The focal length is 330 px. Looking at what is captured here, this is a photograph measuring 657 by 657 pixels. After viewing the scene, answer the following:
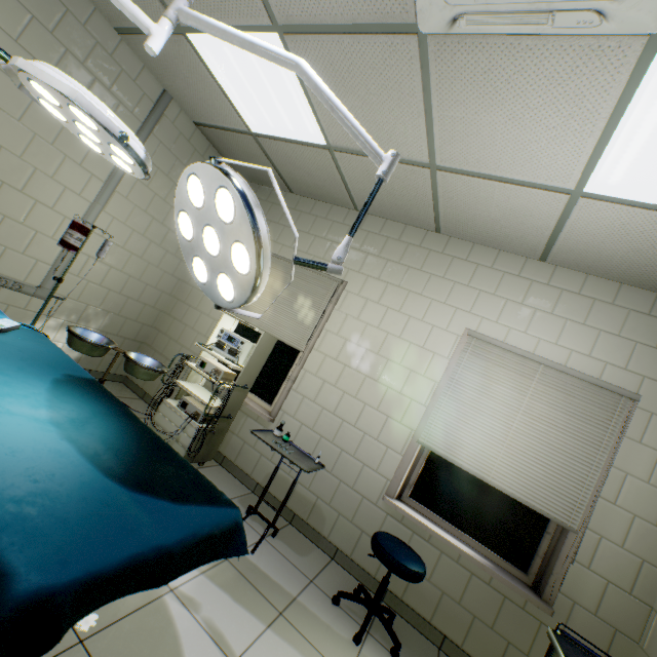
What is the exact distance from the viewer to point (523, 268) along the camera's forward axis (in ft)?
10.2

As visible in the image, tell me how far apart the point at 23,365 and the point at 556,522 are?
3.48 m

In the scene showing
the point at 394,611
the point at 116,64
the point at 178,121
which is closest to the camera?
the point at 394,611

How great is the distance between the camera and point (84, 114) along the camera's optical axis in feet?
4.87

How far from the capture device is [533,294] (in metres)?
3.02

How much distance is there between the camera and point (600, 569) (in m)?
2.36

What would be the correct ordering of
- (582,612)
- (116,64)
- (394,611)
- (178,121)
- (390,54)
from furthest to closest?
(178,121) → (116,64) → (394,611) → (582,612) → (390,54)

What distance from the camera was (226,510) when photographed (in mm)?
1183

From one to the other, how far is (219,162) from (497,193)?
2.18 metres

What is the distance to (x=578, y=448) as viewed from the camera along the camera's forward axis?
2.56m

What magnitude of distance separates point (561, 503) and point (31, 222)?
512 centimetres

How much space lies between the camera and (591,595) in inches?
92.0

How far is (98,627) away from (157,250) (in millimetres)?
3725

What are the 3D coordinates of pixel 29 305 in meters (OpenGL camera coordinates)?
(-2.99, 0.23, -3.28)

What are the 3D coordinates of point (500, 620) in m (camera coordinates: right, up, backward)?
(1.29, -2.19, -2.47)

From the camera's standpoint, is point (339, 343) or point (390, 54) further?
point (339, 343)

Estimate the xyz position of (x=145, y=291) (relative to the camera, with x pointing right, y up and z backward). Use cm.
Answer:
(-236, 48, -423)

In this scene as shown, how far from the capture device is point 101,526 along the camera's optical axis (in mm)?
837

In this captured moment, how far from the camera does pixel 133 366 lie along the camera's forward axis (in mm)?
2760

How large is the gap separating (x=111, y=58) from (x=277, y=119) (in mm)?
1664

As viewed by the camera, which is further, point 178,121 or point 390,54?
point 178,121

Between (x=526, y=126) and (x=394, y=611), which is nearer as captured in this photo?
(x=526, y=126)

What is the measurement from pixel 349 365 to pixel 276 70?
2.60 m
